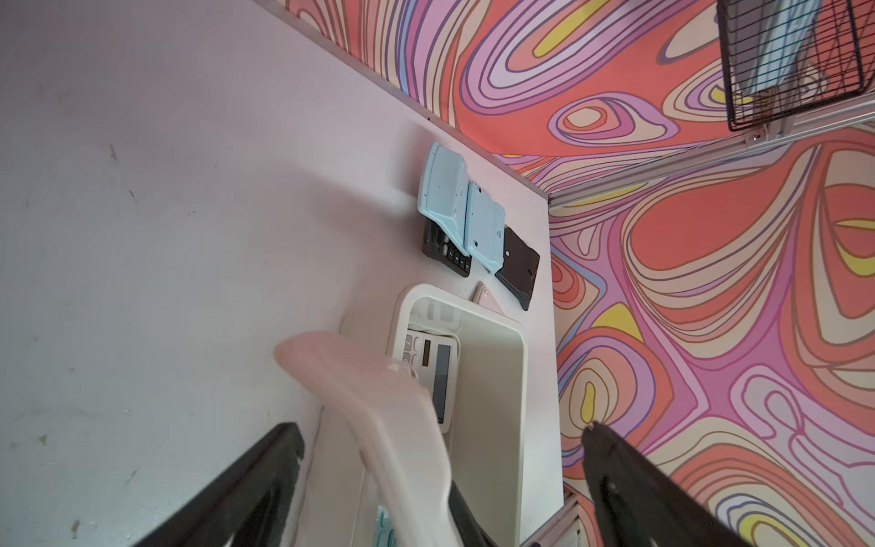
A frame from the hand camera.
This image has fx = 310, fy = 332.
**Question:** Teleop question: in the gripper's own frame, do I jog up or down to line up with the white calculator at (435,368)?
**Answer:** down

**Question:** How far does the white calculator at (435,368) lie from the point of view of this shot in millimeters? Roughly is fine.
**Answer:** ~465 millimetres

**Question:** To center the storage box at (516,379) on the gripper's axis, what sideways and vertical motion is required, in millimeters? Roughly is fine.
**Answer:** right: 97 millimetres and down: 204 millimetres

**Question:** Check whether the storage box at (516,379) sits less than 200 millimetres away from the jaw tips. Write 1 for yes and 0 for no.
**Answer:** 0

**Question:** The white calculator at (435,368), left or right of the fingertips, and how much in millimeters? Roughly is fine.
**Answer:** left: 6 millimetres

